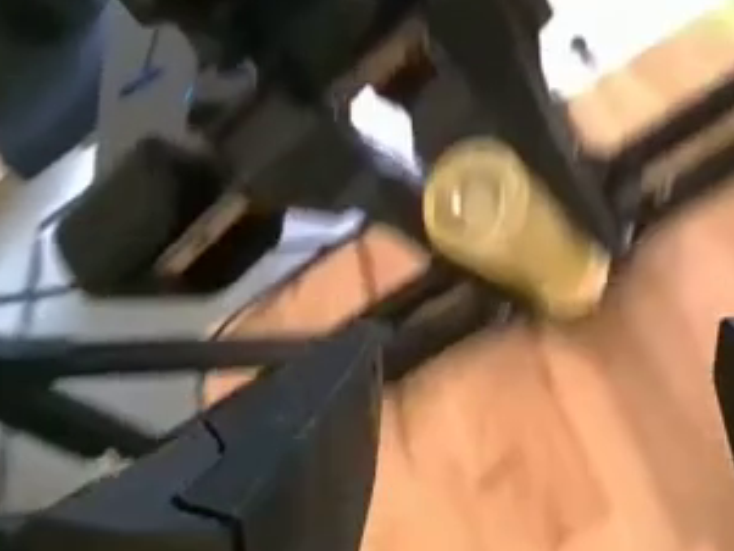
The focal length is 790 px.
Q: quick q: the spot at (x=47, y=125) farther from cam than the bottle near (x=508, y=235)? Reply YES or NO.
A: YES
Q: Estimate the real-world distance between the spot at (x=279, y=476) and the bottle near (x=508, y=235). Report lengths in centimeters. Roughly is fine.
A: 13 cm
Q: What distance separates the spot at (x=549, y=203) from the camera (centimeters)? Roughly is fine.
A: 20 cm
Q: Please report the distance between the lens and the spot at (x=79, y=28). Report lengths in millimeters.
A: 2434 mm
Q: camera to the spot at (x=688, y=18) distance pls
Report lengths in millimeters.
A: 652 mm
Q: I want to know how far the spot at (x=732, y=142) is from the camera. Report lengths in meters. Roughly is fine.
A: 0.55 m
